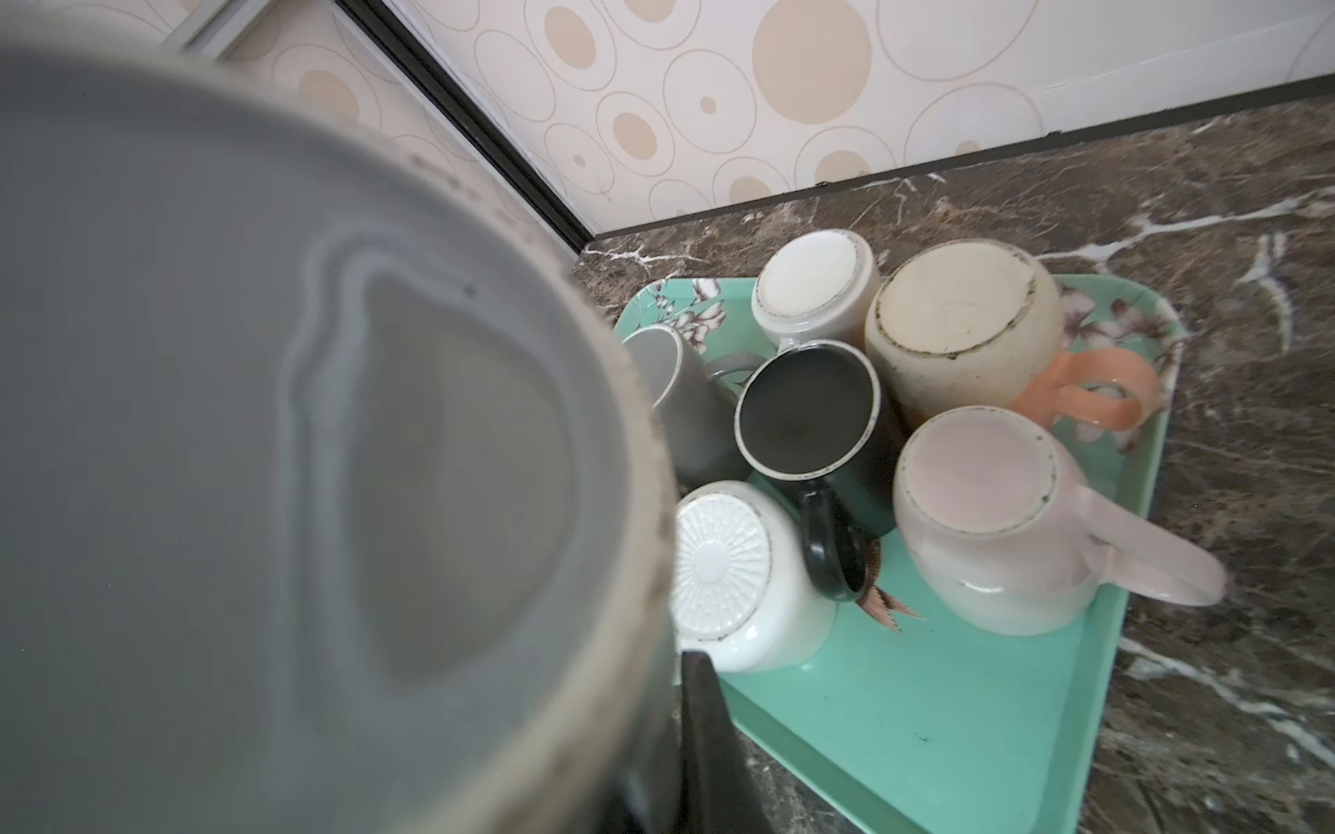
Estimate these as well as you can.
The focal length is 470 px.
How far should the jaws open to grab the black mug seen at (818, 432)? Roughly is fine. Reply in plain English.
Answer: The black mug seen at (818, 432) is roughly 66 mm across.
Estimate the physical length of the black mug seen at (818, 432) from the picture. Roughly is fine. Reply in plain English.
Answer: Measured along its longest side, the black mug seen at (818, 432) is about 120 mm.
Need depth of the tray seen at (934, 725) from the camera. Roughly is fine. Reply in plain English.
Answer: The distance from the camera to the tray seen at (934, 725) is 236 mm.
